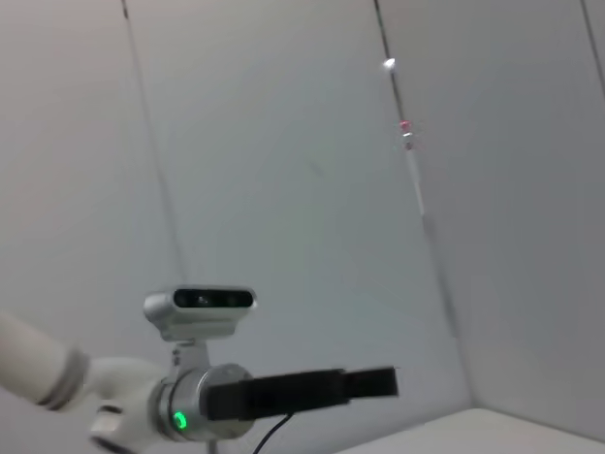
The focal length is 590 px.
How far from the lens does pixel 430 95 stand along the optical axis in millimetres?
978

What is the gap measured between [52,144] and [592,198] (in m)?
0.76

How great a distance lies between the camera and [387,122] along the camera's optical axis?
3.405 ft

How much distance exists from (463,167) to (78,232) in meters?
0.61

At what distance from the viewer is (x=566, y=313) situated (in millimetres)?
800

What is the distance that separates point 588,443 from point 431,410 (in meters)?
0.28

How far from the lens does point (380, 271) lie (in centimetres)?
100.8

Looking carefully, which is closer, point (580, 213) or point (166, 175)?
point (580, 213)

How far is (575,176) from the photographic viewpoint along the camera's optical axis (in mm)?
745

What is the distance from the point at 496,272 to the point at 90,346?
0.63 meters

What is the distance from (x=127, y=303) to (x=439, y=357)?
52.9 cm

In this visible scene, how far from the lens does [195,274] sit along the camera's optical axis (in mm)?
930

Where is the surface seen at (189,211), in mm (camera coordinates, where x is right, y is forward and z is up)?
(-180, 937, 24)

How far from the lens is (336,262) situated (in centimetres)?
99.1

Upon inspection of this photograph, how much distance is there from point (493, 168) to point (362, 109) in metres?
0.26

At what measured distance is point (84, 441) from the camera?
86.5 centimetres

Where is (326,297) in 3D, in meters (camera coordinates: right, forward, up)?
(0.040, 0.981, -0.118)

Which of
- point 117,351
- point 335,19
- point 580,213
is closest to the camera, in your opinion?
point 580,213

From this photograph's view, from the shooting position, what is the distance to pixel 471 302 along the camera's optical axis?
0.98 m

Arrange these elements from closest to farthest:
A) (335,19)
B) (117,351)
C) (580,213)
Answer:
(580,213) < (117,351) < (335,19)

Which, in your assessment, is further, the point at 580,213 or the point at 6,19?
the point at 6,19

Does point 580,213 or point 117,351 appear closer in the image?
point 580,213

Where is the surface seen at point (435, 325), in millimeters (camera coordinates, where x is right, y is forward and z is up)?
(232, 1022, -172)
